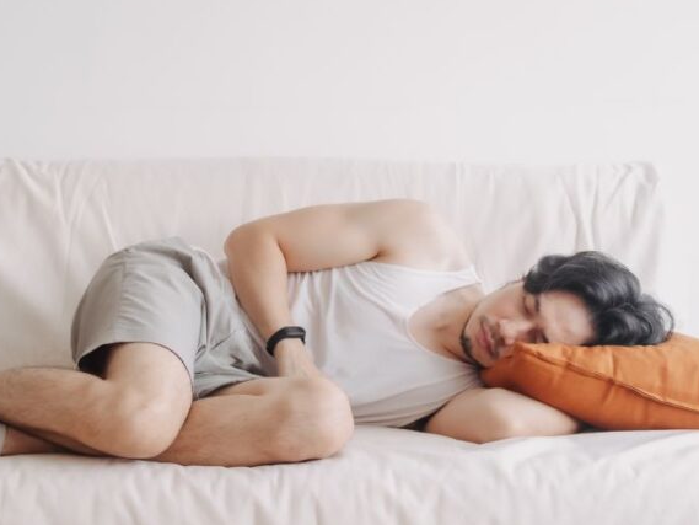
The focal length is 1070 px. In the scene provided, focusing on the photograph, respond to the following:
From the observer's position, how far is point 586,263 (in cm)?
191

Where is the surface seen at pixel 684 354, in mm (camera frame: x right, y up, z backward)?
(557, -153, -1811)

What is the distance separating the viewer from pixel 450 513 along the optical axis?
1.44m

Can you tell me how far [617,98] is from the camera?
267cm

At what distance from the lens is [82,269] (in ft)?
7.14

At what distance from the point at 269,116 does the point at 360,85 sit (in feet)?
0.77

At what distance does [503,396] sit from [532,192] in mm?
655

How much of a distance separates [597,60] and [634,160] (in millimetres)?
261

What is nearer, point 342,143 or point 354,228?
point 354,228

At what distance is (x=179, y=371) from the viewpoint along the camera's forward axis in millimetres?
1654

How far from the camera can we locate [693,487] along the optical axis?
4.91ft

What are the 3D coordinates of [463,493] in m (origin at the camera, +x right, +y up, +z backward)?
(0.15, -0.31, -1.46)

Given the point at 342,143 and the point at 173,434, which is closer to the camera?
the point at 173,434

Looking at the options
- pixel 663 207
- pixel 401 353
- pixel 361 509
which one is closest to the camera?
pixel 361 509

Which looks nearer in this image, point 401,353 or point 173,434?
point 173,434

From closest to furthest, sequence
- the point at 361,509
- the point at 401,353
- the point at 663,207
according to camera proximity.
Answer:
the point at 361,509 → the point at 401,353 → the point at 663,207

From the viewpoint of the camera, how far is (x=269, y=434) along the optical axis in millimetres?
1548

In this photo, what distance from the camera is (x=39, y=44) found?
255cm

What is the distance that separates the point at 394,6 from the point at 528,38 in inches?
13.3

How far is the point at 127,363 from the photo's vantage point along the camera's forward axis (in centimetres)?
161

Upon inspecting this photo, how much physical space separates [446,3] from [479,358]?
106cm

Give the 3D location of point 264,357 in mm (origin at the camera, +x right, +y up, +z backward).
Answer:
(-159, -177, -1995)

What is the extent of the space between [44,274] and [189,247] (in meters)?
0.34
